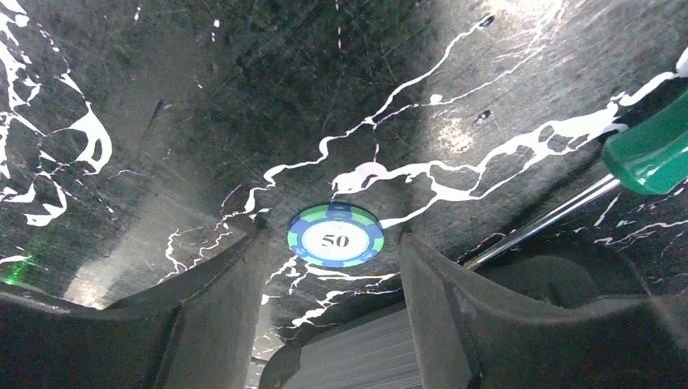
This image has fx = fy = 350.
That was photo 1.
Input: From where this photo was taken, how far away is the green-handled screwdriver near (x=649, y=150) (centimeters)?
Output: 9.3
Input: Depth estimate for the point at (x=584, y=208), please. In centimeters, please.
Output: 13.2
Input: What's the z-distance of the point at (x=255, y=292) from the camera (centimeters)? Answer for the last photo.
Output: 12.5
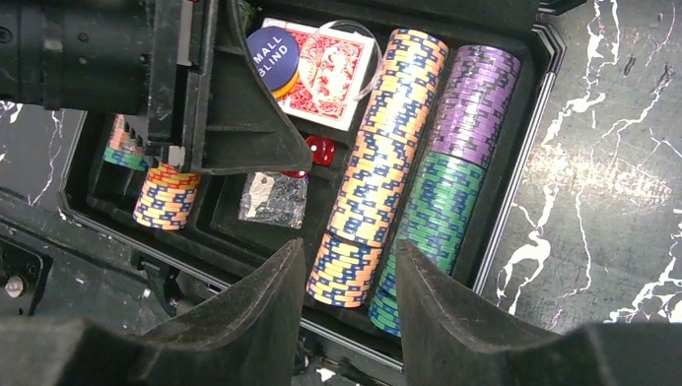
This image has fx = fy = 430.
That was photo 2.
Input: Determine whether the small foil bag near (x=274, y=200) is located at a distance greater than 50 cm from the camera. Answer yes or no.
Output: no
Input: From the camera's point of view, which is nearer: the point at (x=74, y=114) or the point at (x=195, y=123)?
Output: point at (x=195, y=123)
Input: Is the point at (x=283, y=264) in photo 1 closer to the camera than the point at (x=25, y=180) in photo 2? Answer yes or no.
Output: yes
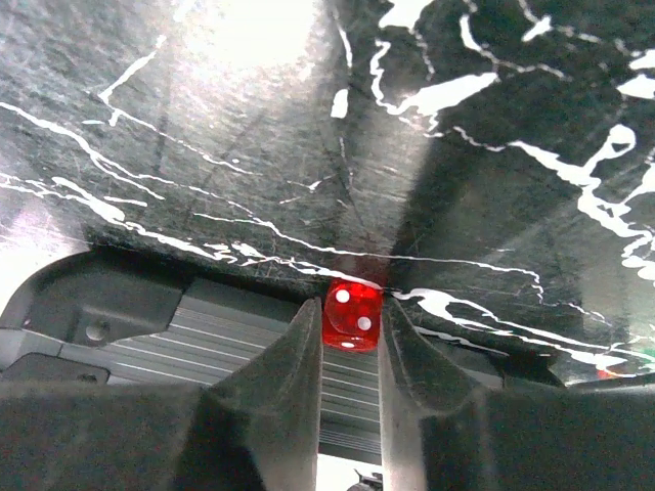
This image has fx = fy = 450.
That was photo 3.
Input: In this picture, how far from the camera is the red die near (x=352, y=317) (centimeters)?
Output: 13.5
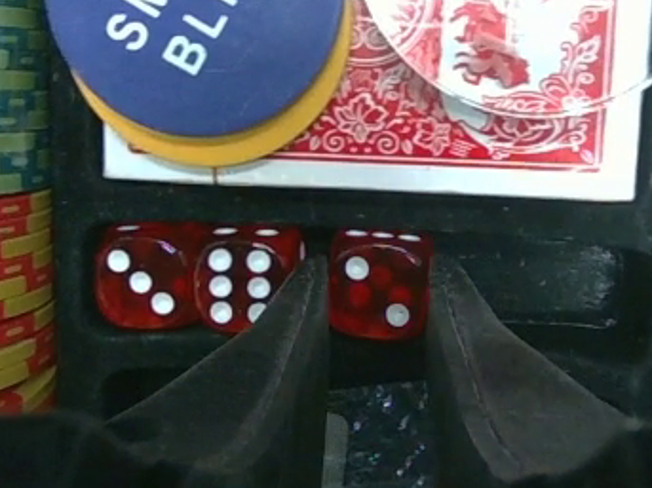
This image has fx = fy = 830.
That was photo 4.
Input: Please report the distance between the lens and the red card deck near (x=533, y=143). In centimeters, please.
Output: 13.1
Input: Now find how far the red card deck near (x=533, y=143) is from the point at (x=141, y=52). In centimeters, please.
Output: 6.4
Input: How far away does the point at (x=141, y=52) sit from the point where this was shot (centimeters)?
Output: 13.0
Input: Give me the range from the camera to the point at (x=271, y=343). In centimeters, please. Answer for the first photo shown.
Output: 24.0
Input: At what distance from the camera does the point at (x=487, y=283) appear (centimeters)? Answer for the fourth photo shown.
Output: 14.9
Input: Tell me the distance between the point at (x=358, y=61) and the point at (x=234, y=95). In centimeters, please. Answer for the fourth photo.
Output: 2.1
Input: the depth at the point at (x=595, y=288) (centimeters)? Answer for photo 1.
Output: 11.7
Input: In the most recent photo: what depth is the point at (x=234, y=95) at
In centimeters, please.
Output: 12.9
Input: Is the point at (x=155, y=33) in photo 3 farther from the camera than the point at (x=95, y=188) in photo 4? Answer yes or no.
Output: no
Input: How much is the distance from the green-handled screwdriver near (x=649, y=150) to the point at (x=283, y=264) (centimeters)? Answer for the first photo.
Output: 13.8
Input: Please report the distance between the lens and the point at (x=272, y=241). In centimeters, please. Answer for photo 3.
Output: 12.3
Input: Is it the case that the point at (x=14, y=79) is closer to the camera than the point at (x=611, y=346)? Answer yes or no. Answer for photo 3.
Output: yes
